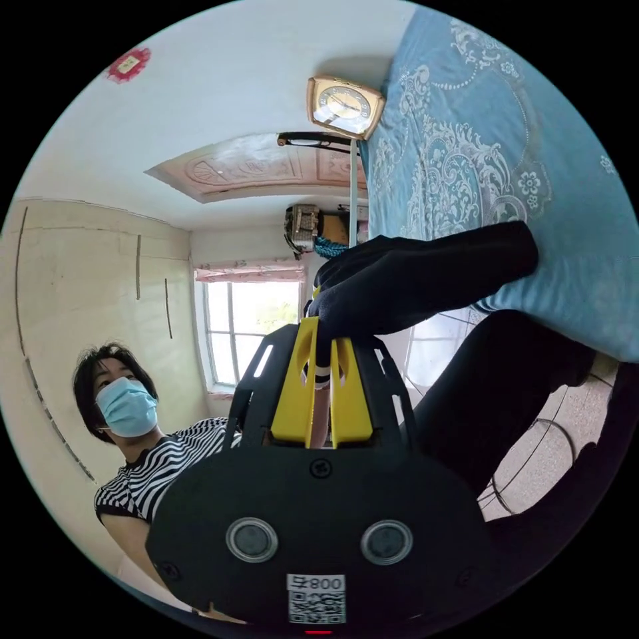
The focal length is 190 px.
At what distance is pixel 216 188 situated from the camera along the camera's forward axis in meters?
1.633

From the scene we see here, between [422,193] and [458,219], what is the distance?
188mm

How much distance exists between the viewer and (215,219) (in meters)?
2.416

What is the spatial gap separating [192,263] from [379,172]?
359.0cm

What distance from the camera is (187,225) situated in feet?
8.039

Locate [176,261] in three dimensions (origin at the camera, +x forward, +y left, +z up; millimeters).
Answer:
(2579, 2564, 1107)

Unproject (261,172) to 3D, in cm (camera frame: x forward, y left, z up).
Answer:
(145.6, 62.2, 154.8)

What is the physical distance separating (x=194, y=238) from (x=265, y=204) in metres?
1.838

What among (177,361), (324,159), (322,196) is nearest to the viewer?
(324,159)

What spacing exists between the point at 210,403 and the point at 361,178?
5.108 metres

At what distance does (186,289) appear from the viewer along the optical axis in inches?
118.22

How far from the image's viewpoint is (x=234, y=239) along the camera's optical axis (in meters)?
2.878

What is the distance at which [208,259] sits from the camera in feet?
9.678

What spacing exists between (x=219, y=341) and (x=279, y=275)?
206.5 cm

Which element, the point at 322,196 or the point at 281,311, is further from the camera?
the point at 281,311

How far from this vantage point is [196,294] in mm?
3173

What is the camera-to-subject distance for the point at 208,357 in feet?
12.352

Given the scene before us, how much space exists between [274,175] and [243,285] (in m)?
2.200

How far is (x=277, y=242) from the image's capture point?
2917 mm

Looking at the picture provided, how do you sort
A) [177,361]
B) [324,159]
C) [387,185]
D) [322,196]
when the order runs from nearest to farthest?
[387,185]
[324,159]
[322,196]
[177,361]

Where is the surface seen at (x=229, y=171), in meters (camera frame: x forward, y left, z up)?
(1.340, 0.919, 1.523)

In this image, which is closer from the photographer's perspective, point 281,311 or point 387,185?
point 387,185

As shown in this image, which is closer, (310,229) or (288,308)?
(310,229)
